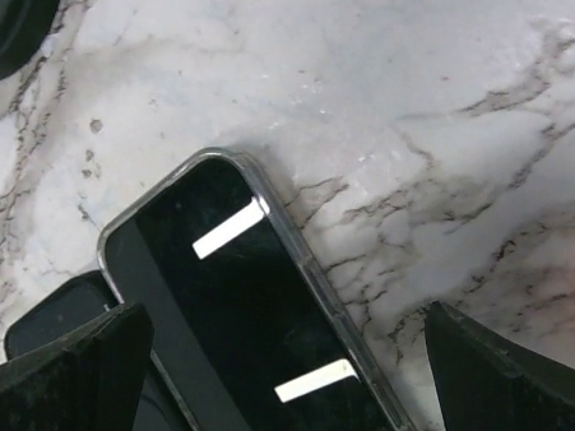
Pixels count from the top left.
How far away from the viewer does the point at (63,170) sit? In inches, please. approx. 8.1 inches
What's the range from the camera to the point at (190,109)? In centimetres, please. approx. 17.6 centimetres
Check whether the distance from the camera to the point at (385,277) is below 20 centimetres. yes
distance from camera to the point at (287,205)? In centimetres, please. approx. 16.5 centimetres
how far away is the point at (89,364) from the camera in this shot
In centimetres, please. approx. 10.6 centimetres
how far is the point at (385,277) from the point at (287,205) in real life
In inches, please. approx. 1.5 inches
